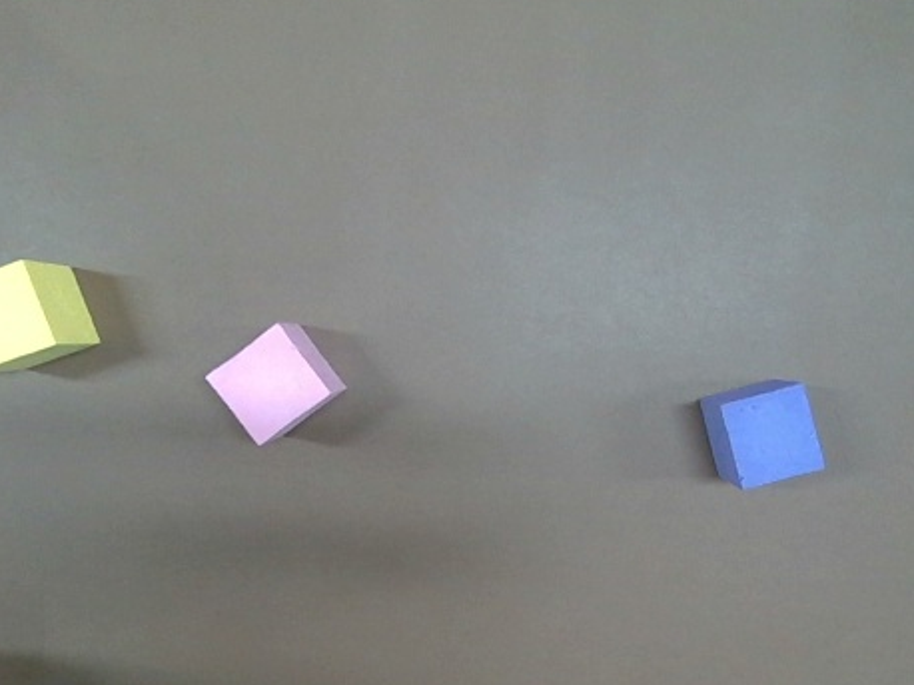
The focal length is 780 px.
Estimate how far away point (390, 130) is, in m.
0.552
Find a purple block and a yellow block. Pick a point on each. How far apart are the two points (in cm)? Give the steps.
Purple block: pixel (759, 432), depth ≈ 52.1 cm
Yellow block: pixel (16, 314), depth ≈ 51.4 cm
Gap in the image plane ≈ 50.5 cm
Depth gap = 52.1 - 51.4 = 0.7 cm
Total distance = √(gap in the image plane² + depth gap²) = √(50.5² + 0.7²) = 50.5 cm
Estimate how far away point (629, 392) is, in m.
0.577
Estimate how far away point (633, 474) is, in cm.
58.6
